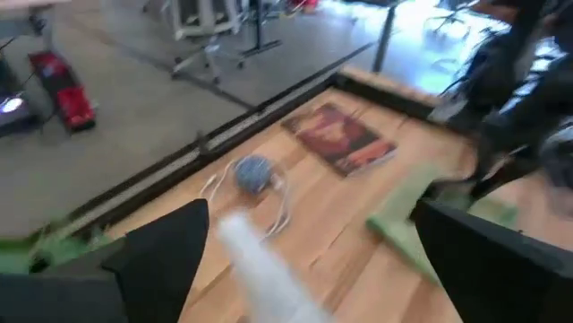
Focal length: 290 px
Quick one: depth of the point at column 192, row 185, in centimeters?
It's about 53.2 centimeters away.
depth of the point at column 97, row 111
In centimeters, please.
Depth: 238.6 centimeters.
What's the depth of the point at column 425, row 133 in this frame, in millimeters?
The camera is 691 millimeters from the point at column 425, row 133.
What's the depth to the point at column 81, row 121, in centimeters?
The point at column 81, row 121 sits about 215.1 centimeters away.
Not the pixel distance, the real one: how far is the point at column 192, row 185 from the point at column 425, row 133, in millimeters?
Roughly 542 millimeters.
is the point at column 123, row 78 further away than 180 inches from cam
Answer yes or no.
No.
